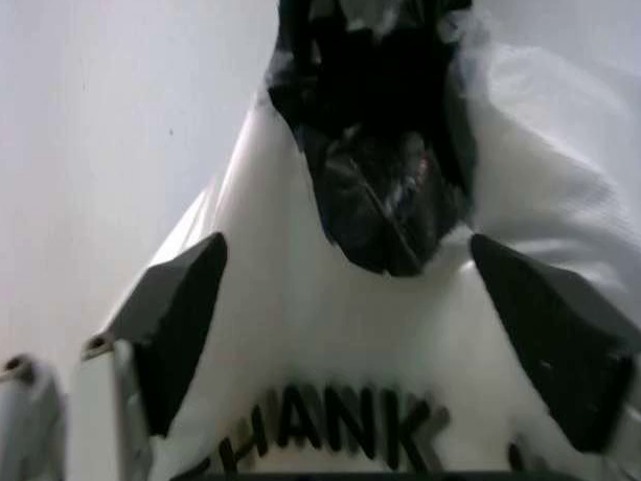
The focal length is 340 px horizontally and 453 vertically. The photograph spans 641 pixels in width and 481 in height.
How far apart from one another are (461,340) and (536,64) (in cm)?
7.2

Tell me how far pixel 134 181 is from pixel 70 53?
0.285 ft

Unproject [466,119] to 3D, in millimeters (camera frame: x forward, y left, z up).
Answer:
(110, -47, 29)

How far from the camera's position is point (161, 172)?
0.686ft

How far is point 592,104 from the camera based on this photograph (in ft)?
0.347

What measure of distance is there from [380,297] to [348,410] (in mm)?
47

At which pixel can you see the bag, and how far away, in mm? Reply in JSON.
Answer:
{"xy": [294, 338], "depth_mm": 169}

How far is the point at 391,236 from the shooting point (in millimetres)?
115

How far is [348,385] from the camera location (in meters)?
0.157

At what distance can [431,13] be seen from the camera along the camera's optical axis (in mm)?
108

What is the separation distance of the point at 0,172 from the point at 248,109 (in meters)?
0.319

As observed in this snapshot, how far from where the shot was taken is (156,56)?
0.194m

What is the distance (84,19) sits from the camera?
22.1 centimetres

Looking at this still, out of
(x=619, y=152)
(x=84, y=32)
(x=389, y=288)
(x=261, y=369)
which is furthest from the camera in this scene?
(x=84, y=32)

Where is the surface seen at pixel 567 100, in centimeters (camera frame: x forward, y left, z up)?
(10.7, -7.7, 3.2)

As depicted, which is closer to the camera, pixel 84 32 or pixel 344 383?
pixel 344 383

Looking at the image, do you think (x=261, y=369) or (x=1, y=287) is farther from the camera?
(x=1, y=287)

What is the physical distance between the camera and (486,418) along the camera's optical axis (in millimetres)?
117
